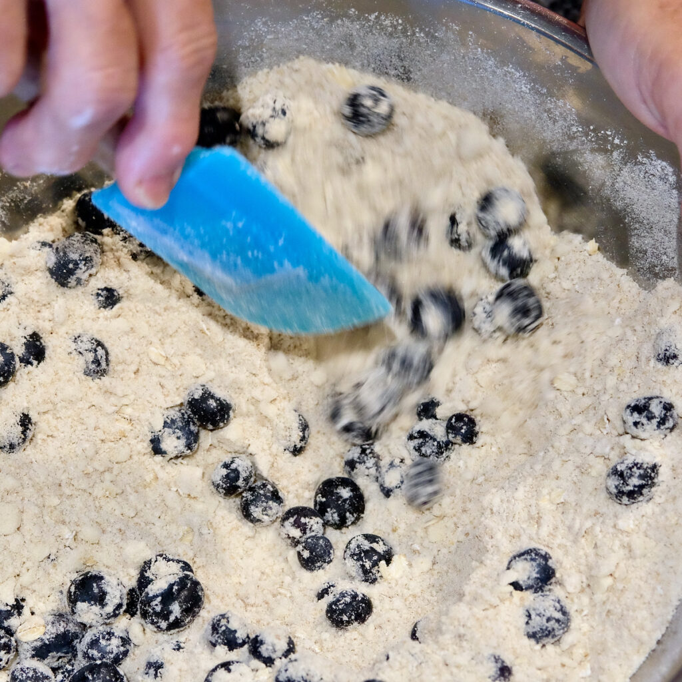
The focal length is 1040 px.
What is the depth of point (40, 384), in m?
0.283
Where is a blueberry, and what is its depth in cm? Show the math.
Pixel: (172, 602)
Opposite edges: (142, 619), (200, 584)
Apparent size = √((200 - 142)² + (619 - 584)²) = 68 px
Real size ≈ 1.7 cm
Depth = focal length × real size / apparent size = 1040 × 1.7 / 68 = 26.0 cm
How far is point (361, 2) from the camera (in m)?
0.298
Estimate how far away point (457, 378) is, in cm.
28.7
